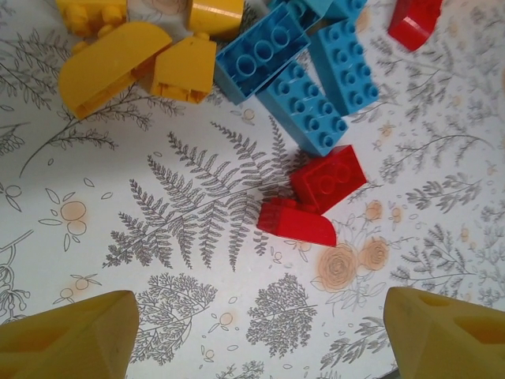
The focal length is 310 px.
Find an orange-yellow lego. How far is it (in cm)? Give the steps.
Location: (104, 67)
Opposite edges: (61, 95), (159, 27)
Apparent size = √((159 - 61)² + (95 - 27)²) = 119 px
Physical size ≈ 6.0 cm
Distance = focal length × physical size / apparent size = 310 × 6.0 / 119 = 15.6 cm
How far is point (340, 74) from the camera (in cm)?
22.1
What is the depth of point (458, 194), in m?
0.306
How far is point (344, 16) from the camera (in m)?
0.223
